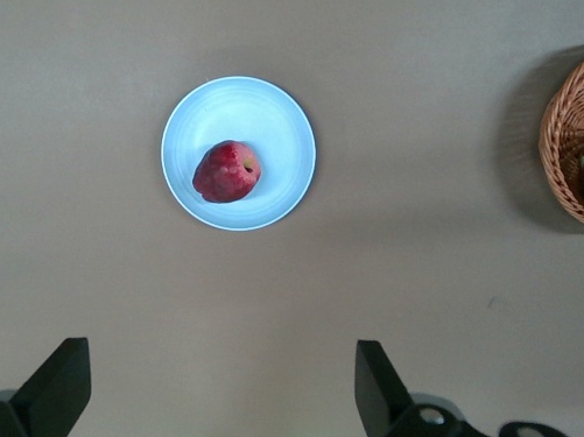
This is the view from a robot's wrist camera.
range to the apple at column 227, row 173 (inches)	21
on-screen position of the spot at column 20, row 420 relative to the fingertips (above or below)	below
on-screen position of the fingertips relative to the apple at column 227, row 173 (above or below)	below
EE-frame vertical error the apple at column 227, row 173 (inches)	up: 2
